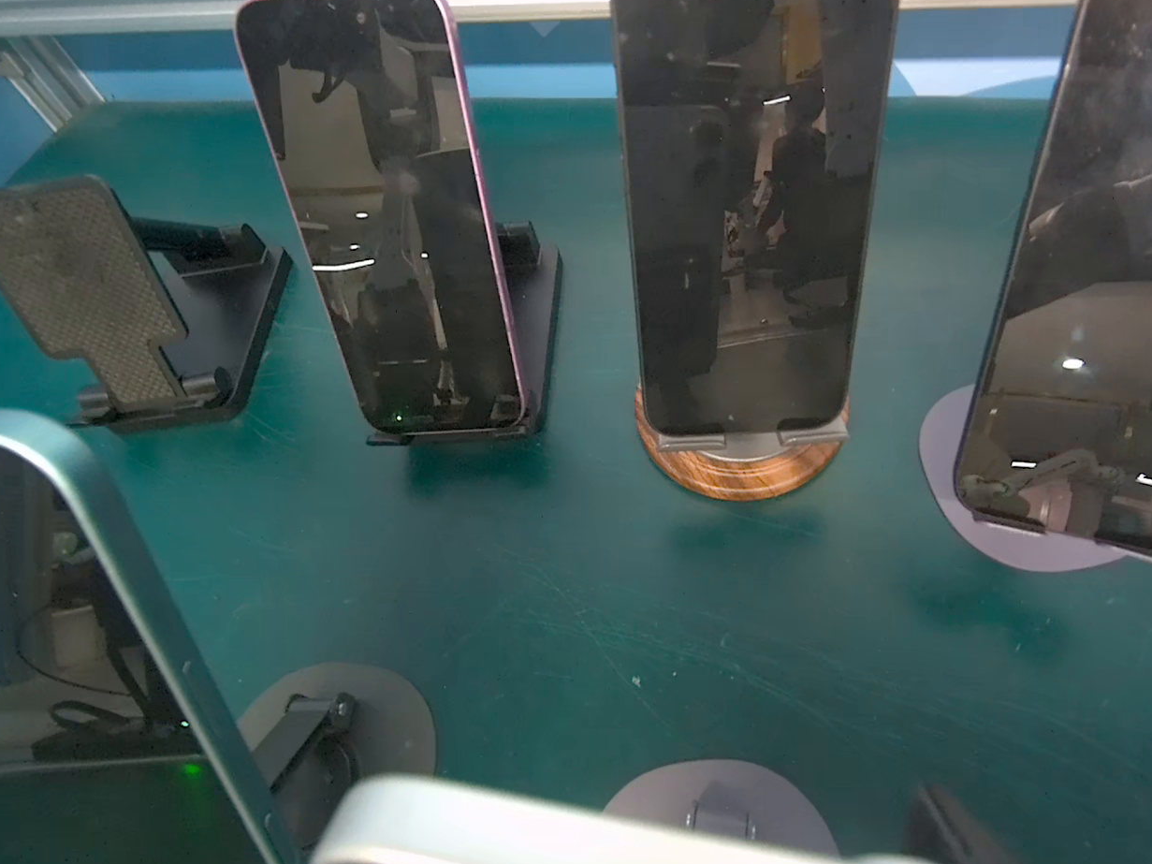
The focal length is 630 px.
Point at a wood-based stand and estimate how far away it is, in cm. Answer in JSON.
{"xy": [738, 469], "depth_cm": 25.5}
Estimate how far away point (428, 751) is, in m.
0.22
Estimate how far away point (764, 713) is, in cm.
21.6
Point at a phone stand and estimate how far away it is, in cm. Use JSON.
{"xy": [165, 329], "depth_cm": 28.4}
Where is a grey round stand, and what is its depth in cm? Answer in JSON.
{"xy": [720, 797], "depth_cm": 20.2}
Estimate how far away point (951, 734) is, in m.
0.21
